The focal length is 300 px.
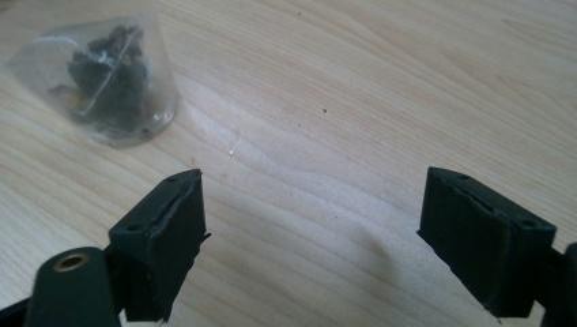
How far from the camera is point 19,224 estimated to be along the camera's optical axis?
0.378 feet

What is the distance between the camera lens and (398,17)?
0.614 ft

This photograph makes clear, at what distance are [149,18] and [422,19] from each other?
16.8cm

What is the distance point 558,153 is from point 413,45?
0.092 meters

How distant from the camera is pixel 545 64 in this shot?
172 mm

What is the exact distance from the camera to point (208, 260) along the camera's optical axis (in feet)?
0.370

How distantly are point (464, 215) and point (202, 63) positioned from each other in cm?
14.1

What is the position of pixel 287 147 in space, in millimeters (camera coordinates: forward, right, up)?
(137, 0, 7)

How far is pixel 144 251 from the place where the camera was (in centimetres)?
6.0

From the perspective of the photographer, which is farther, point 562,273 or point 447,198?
point 447,198

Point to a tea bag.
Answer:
(109, 75)

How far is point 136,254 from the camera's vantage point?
6.0 centimetres

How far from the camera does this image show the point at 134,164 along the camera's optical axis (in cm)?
13.0

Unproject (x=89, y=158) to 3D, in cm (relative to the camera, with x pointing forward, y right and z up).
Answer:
(13.0, -8.8, 0.2)

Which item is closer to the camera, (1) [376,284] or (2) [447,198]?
(2) [447,198]

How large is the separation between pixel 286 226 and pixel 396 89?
0.312ft

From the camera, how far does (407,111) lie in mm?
151
